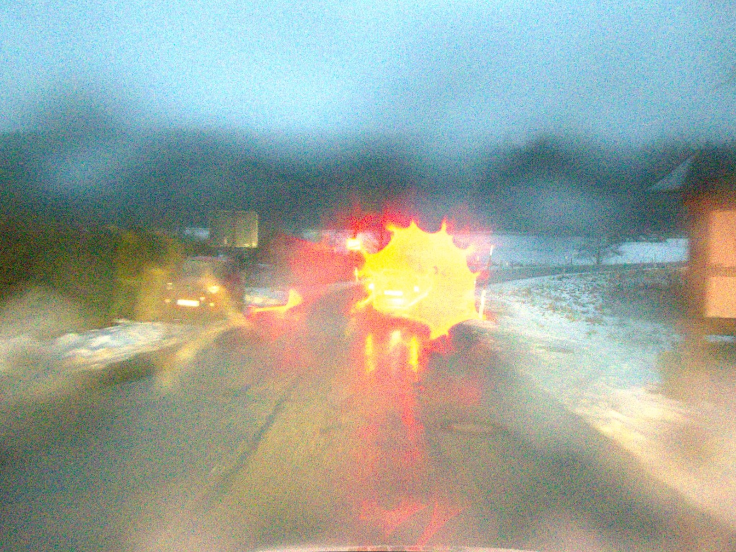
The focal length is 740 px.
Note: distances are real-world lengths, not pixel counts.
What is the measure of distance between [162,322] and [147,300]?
69.3 inches

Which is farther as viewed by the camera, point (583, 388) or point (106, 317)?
point (106, 317)

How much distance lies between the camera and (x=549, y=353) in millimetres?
14568

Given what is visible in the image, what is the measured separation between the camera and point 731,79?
36.7 feet

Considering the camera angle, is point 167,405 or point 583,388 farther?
point 583,388

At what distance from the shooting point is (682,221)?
872 centimetres

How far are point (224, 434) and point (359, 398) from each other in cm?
228

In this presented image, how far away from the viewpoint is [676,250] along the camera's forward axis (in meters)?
8.75

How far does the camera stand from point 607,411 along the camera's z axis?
8.31 meters

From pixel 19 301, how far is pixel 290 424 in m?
7.28

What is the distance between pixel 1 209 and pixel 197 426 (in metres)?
6.82

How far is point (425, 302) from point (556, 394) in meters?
11.0

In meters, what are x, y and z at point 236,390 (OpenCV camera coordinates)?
(-1.63, 1.34, 9.17)

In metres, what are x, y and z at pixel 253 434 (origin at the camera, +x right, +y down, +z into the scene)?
(-1.05, 1.38, 6.84)

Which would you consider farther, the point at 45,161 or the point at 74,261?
the point at 45,161

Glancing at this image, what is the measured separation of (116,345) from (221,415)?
19.2ft

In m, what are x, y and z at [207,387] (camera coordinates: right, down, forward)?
(-1.96, 1.30, 9.08)

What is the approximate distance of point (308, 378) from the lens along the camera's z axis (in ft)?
33.2

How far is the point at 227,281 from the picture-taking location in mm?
19898

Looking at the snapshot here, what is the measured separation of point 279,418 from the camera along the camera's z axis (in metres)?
7.53

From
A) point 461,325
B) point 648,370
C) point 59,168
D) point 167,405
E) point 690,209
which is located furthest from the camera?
point 59,168

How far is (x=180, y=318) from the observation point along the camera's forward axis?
1894 centimetres

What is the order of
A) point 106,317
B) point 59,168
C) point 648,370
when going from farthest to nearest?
point 59,168, point 106,317, point 648,370
